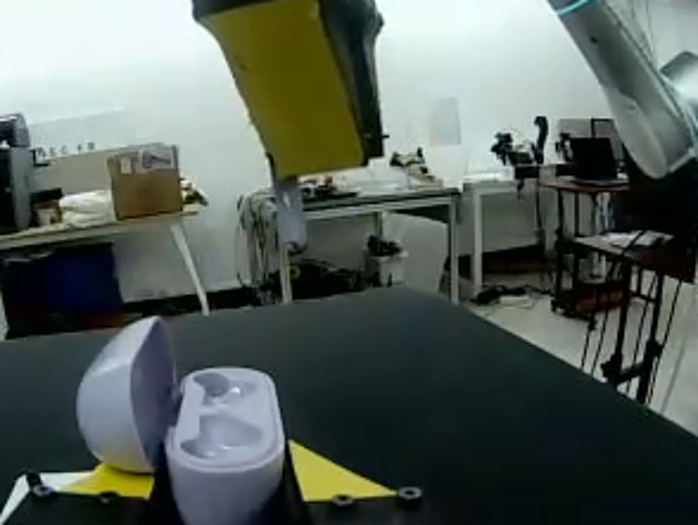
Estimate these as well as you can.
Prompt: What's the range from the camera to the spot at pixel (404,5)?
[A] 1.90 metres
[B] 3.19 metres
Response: [B]

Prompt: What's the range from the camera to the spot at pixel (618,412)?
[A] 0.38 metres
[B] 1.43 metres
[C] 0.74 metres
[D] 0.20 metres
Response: [A]

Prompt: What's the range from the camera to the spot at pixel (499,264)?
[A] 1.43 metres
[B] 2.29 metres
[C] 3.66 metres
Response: [C]

